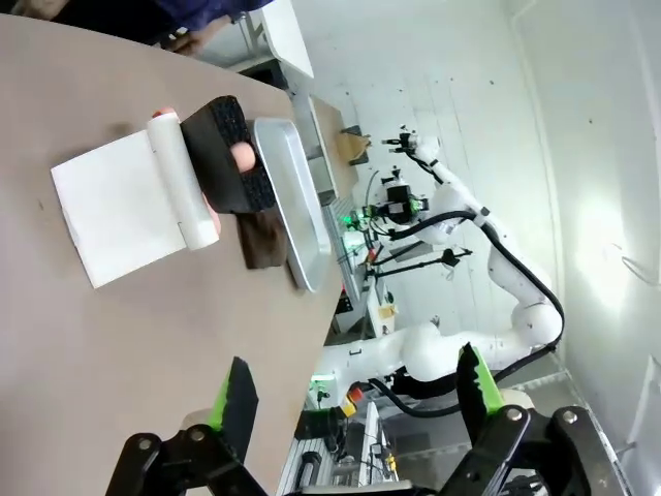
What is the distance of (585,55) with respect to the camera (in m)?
2.057

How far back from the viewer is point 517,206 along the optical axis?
12.581 feet

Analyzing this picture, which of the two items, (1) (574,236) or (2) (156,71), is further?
(1) (574,236)

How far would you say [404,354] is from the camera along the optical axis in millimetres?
1006

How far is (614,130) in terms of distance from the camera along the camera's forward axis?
81.56 inches

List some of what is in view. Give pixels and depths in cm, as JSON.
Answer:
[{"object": "roller", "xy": [187, 181], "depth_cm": 26.5}]

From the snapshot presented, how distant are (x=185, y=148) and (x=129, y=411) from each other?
0.218 m

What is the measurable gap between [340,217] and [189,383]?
2.080m

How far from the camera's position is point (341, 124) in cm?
301.8

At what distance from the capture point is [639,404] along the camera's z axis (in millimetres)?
2307

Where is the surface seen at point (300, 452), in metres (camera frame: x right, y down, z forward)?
(-0.097, 0.473, 0.876)

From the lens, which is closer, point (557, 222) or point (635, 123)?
point (635, 123)

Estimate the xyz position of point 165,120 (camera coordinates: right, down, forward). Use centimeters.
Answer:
(-13.1, -11.2, 24.8)

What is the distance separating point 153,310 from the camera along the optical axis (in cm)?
32.2

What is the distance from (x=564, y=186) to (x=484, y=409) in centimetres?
403.7

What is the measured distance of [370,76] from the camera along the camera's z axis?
376.2cm

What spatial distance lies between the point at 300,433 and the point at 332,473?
0.238 metres

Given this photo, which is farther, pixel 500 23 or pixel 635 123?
pixel 500 23
